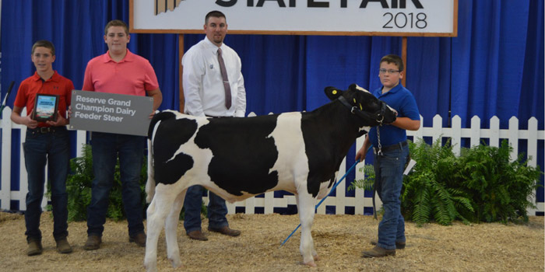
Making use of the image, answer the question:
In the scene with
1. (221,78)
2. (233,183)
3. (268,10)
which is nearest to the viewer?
(233,183)

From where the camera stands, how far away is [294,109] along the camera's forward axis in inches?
281

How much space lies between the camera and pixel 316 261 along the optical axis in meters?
4.50

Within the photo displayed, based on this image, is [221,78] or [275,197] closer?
[221,78]

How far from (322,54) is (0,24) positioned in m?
4.45

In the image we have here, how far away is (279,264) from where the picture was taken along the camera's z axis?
14.5 ft

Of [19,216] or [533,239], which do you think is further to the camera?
[19,216]

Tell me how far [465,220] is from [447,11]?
2621 millimetres

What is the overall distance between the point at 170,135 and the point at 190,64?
1.39m

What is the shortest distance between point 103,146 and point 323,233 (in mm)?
2505

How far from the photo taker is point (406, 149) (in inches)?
184

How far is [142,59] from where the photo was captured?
5.06 meters

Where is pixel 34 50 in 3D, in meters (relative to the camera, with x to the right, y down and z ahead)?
(-2.22, -0.80, 4.70)

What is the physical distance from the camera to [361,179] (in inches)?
264

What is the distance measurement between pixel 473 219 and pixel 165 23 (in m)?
4.58

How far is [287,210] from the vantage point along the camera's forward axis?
23.3 ft

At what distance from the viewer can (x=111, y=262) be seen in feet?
15.0

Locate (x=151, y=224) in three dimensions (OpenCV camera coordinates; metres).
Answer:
(-0.97, 0.72, 4.04)

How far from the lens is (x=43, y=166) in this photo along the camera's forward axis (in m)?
4.75

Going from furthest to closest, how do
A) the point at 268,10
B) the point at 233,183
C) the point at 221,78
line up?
the point at 268,10 > the point at 221,78 > the point at 233,183

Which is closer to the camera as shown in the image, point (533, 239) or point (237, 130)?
point (237, 130)

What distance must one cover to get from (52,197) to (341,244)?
289 cm

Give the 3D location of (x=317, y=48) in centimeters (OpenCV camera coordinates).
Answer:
(61, -120, 689)
